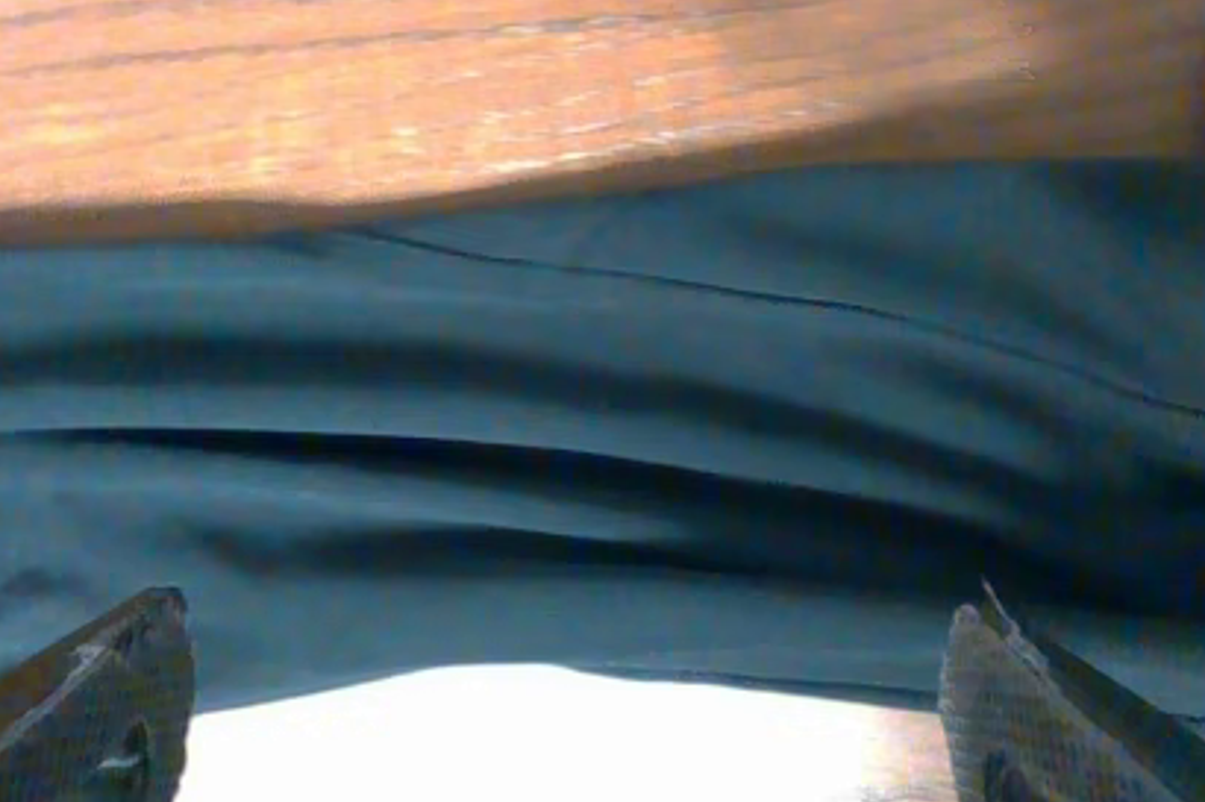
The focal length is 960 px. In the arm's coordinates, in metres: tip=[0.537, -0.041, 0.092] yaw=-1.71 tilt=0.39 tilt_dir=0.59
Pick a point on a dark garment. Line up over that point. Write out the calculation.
Dark garment: at (653, 433)
Going straight down, the gripper lands at: (705, 430)
Error right in the image ~ -0.010 m
Error up in the image ~ -0.001 m
Image right, in the arm's axes = (cos(yaw), sin(yaw)) = (cos(-1.71), sin(-1.71)) = (-0.139, -0.990)
Image up, in the arm's axes = (-sin(yaw), cos(yaw)) = (0.990, -0.139)
Move = error right * image right + error up * image up = -0.010 * (-0.139, -0.990) + (-0.001) * (0.990, -0.139) = (0.000, 0.010) m
Target = tip + move = (0.537, -0.041) + (0.000, 0.010) = (0.537, -0.031) m
Distance to move = sqrt(0.000**2 + 0.010**2) = 0.010 m
Lined up to begin with (within 0.02 m)? 0.010 < 0.02, so yes
